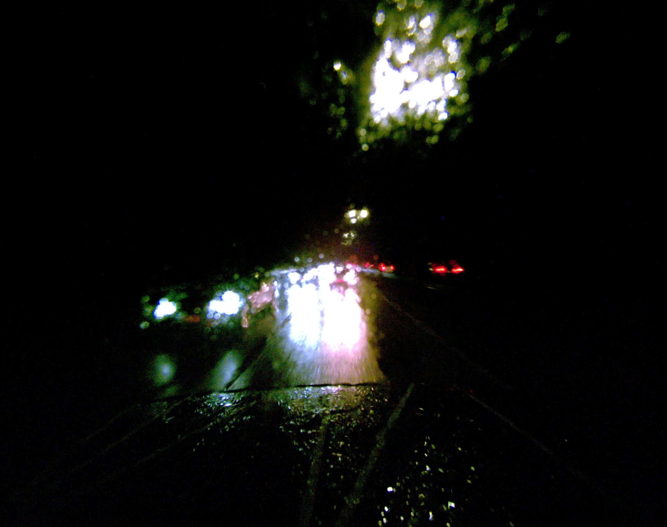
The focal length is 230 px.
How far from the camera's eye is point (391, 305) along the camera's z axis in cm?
909

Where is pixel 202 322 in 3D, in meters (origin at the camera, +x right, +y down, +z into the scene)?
(-2.87, 1.23, 5.09)

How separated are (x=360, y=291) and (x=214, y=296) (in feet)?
30.4

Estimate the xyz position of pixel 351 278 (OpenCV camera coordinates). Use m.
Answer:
(1.15, 0.85, 16.35)

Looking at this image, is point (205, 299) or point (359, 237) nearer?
point (205, 299)

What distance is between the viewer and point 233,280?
694 centimetres

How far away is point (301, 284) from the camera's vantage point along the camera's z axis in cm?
2013

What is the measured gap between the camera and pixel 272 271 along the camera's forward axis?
48.8 metres

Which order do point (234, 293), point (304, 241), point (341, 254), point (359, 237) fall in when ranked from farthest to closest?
point (304, 241)
point (359, 237)
point (341, 254)
point (234, 293)

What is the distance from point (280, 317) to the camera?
772cm

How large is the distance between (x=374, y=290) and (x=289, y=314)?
263 inches

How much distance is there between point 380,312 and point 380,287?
6650 mm

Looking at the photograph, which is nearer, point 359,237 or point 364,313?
point 364,313

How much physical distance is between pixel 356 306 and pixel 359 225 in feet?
110

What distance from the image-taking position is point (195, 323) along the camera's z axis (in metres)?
5.03

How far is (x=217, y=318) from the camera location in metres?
5.23

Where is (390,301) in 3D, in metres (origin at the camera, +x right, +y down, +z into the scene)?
(2.32, 1.48, 9.81)

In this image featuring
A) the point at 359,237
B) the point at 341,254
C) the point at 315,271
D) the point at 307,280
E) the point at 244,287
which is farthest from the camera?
the point at 359,237

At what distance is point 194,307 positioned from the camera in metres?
5.35

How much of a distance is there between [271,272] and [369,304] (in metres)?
42.6

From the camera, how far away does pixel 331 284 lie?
608 inches

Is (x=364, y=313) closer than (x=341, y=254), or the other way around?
(x=364, y=313)

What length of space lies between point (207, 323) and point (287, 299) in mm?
6436
